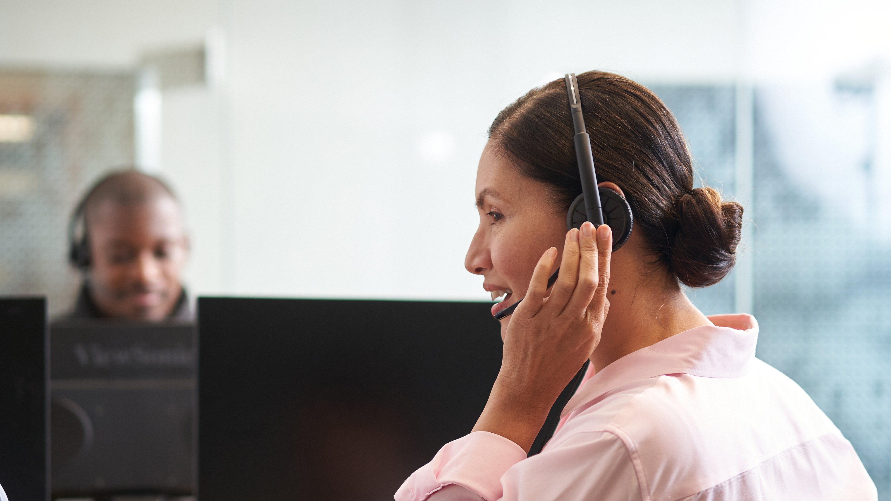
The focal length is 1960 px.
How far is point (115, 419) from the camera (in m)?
1.978
